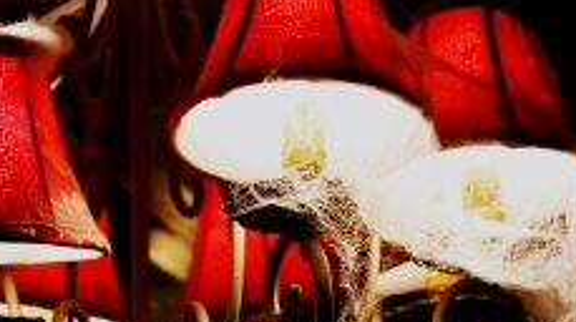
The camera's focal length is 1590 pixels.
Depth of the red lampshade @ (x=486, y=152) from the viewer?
842mm
